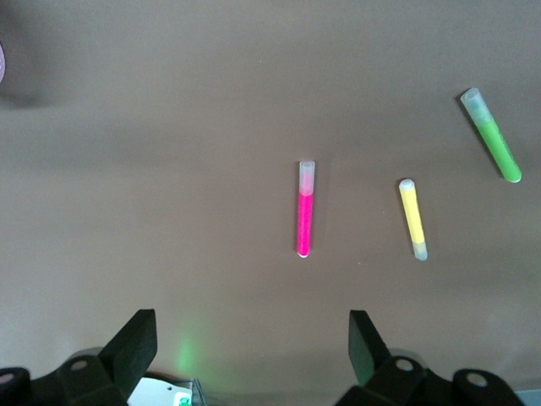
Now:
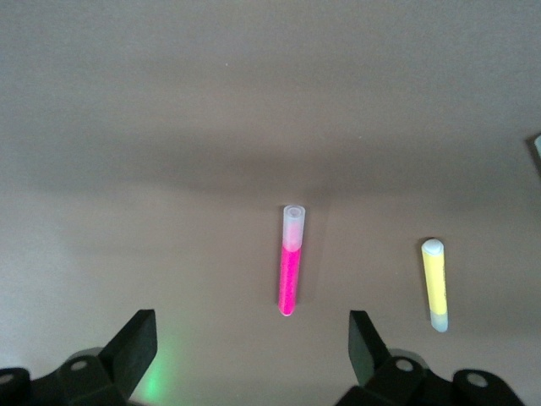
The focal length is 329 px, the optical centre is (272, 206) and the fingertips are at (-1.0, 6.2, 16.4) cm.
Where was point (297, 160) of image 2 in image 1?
[307, 125]
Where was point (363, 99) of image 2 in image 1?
[348, 77]
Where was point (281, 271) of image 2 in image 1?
[299, 215]
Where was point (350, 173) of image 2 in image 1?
[344, 132]
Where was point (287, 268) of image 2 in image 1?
[303, 211]
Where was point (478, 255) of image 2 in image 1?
[439, 190]
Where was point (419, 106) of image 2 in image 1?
[384, 80]
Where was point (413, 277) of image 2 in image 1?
[396, 213]
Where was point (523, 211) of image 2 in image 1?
[463, 151]
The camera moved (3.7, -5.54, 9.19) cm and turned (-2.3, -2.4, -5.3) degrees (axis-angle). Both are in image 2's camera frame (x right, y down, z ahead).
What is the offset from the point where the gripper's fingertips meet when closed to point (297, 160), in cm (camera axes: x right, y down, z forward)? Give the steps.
Match in image 1: (307, 125)
Lens distortion: small
Without the rotation = (307, 125) rotated by (2.3, 2.4, 5.3) degrees = (330, 115)
Parallax in y = 115 - 160 = -45 px
Pixels from centre = 115 - 206 = -91 px
Depth = (focal length * move down - pixels from centre * move ahead) / parallax = (329 * (-5.54) - (-91) * 9.19) / (-45) = (-1822.66 - (-836.29)) / (-45) = -986.37 / (-45) = 21.9 cm
Right of the camera = (x - centre x) * depth / focal length = (297 - 272) * 21.9 / 329 = 1.7 cm
Down from the camera = (y - centre y) * depth / focal length = (160 - 206) * 21.9 / 329 = -3.1 cm
Offset = (right, down, depth) - fingertips = (1.7, -3.1, 21.9) - (-1.0, 6.2, 16.4) = (2.7, -9.3, 5.5) cm
Is that point where the fingertips would close? no
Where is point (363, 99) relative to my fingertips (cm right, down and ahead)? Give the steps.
Match in image 1: (348, 77)
Lens distortion: small
Without the rotation = (348, 77) rotated by (2.3, 2.4, 5.3) degrees = (377, 68)
Parallax in y = 68 - 99 = -31 px
Pixels from centre = 68 - 206 = -138 px
Depth = (focal length * move down - pixels from centre * move ahead) / parallax = (329 * (-5.54) - (-138) * 9.19) / (-31) = (-1822.66 - (-1268.22)) / (-31) = -554.44 / (-31) = 17.9 cm
Right of the camera = (x - centre x) * depth / focal length = (363 - 272) * 17.9 / 329 = 5.0 cm
Down from the camera = (y - centre y) * depth / focal length = (99 - 206) * 17.9 / 329 = -5.8 cm
Offset = (right, down, depth) - fingertips = (5.0, -5.8, 17.9) - (-1.0, 6.2, 16.4) = (6.0, -12.0, 1.5) cm
Is that point where the fingertips would close? no
